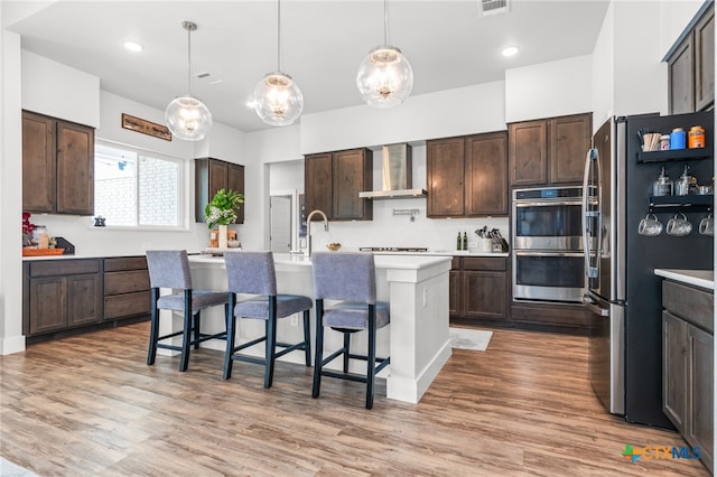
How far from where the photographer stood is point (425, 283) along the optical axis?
9.36 feet

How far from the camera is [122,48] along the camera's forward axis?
4191mm

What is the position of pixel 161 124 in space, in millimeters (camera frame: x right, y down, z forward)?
(-2978, -1722, 6105)

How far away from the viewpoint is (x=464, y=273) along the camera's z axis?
4.95 metres

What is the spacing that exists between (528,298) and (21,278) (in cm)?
529

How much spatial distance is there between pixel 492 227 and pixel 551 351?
6.38 ft

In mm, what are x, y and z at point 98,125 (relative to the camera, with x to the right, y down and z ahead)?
(-3153, -1363, 4879)

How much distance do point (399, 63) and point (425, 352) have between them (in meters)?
2.07

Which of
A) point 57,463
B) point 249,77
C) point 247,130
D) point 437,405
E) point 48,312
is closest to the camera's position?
point 57,463

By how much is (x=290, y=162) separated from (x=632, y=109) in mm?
5334

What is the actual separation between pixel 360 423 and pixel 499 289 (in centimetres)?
301

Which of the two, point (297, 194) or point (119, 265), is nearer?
point (119, 265)

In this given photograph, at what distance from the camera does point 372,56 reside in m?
2.84

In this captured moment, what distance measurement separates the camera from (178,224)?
6445 mm

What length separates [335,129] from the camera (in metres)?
6.13

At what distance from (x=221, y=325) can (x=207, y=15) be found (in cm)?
281

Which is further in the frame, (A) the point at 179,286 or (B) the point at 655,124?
(A) the point at 179,286

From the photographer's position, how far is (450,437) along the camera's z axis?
215 centimetres

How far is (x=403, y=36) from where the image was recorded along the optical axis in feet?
13.0

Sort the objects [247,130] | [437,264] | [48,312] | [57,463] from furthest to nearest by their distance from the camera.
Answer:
1. [247,130]
2. [48,312]
3. [437,264]
4. [57,463]

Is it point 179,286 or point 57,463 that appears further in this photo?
point 179,286

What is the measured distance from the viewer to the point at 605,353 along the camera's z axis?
2.47 meters

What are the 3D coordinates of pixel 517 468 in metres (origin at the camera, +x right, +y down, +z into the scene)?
(0.73, 1.06, 1.85)
